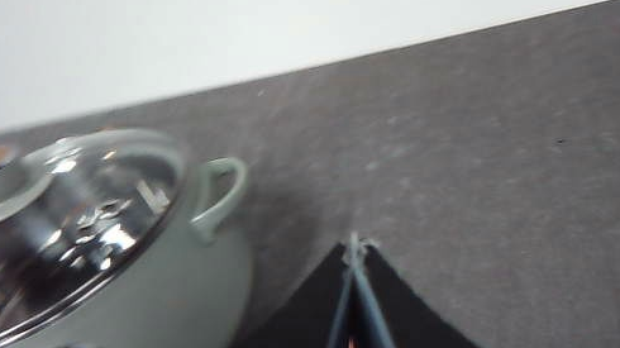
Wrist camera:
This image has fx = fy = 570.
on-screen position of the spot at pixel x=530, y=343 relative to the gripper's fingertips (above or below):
below
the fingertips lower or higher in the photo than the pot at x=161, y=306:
higher
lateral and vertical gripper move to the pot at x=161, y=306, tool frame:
left by 13 cm; down by 16 cm
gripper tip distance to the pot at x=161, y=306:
27 cm
